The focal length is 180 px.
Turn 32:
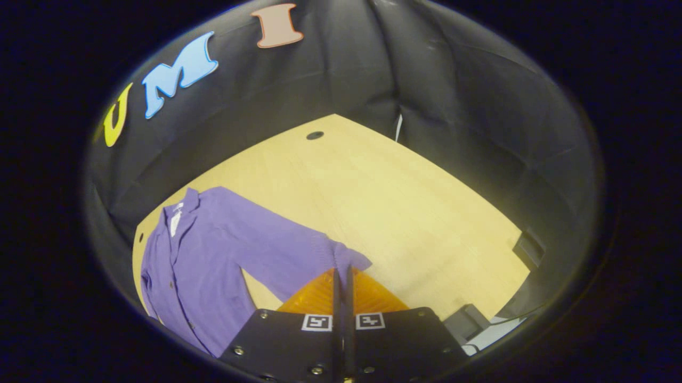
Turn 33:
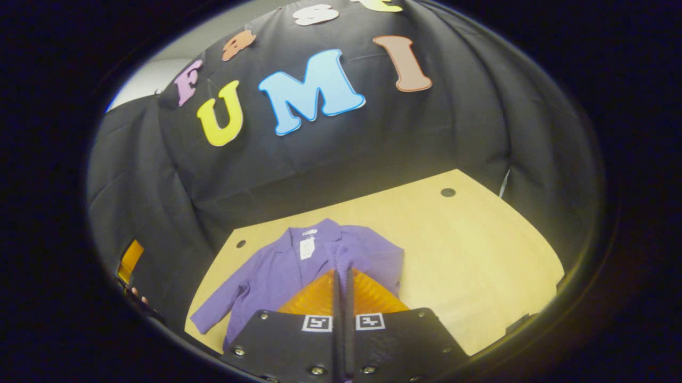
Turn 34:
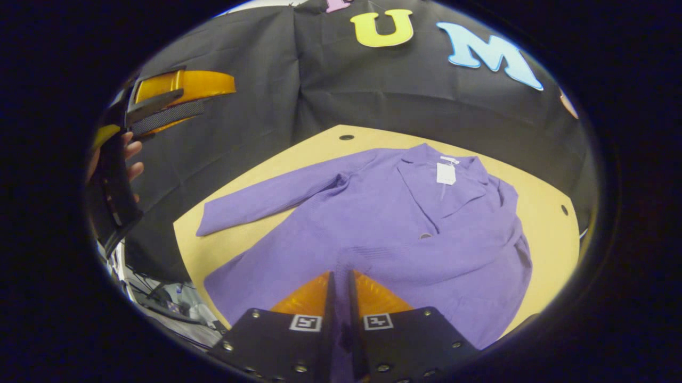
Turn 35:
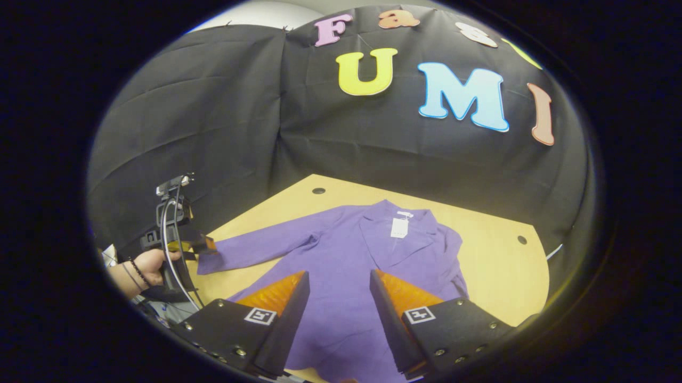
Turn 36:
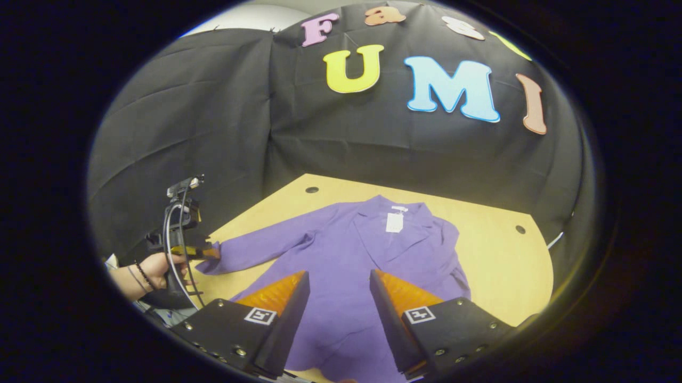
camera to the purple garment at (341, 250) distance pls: Roughly 14.4 in from the viewpoint.
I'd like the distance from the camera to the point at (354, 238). Roughly 15.9 in from the viewpoint.
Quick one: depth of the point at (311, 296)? 10.0 in, roughly.
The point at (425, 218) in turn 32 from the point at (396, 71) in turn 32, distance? Close to 24.3 in.
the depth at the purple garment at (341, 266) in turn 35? It's roughly 13.0 in from the lens.
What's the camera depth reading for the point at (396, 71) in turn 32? 18.0 in from the camera.
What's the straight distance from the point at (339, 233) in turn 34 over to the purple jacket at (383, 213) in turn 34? About 3.0 in.
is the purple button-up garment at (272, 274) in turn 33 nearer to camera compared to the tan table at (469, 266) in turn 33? no
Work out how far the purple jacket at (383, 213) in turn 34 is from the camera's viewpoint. Approximately 10.1 in.
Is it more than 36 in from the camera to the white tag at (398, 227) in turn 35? no
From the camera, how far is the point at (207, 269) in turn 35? The camera is 10.6 in from the point at (207, 269) in turn 35.
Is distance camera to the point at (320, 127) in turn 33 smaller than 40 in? yes
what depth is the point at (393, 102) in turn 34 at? 21.2 in or so.
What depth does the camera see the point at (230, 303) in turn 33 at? Its depth is about 12.0 in.
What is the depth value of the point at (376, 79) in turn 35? That's 21.2 in.
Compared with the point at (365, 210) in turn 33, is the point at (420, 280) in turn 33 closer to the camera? yes
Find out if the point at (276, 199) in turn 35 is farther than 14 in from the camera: yes
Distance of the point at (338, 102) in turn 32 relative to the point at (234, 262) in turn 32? 25.2 in
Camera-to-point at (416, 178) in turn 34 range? Depth: 12.7 in.
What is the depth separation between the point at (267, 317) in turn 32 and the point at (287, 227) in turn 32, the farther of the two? Looks like 7.6 in.
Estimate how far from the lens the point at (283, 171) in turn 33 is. Depth: 25.1 in.
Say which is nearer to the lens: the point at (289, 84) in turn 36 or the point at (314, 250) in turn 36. The closer one is the point at (314, 250) in turn 36.
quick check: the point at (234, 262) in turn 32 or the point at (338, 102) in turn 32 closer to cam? The point at (234, 262) in turn 32 is nearer.
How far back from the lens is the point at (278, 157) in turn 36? About 35.3 in.
